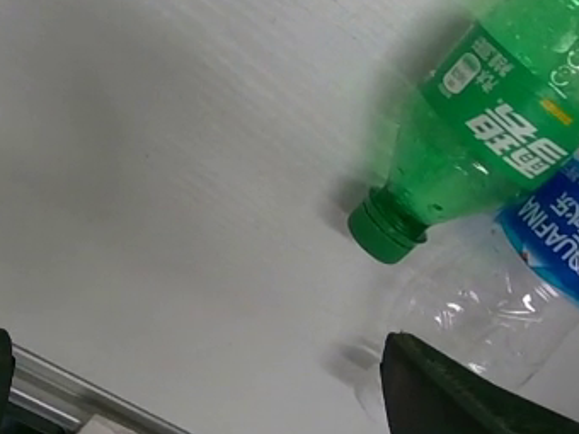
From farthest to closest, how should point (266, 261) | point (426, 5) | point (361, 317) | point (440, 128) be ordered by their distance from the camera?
point (361, 317) → point (266, 261) → point (426, 5) → point (440, 128)

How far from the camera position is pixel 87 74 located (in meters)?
0.276

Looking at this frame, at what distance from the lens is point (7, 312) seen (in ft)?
1.074

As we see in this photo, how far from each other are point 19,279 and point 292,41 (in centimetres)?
17.3

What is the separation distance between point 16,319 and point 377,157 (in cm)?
19.7

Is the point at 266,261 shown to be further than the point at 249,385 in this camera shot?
No

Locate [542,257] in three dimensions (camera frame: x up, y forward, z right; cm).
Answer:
(-1.6, 27.3, 9.8)

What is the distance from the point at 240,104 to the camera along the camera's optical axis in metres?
0.288

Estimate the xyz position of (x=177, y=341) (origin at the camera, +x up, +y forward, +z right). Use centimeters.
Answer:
(-6.5, 34.5, -5.9)

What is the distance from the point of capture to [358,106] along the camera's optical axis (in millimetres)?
294

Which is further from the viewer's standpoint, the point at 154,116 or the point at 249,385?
the point at 249,385

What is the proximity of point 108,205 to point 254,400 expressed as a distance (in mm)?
142

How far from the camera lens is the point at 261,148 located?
0.298 m

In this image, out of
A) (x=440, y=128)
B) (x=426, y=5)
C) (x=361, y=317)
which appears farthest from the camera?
(x=361, y=317)

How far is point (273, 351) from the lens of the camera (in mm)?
353

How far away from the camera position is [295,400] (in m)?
0.371

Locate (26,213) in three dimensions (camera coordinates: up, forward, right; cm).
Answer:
(0.2, 30.2, -12.3)

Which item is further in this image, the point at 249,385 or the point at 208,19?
the point at 249,385

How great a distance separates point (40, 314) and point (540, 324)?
0.259 meters

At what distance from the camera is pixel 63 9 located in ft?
0.862

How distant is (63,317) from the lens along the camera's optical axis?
0.332m

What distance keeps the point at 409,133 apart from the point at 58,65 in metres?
0.144

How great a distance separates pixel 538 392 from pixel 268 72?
23.9 centimetres
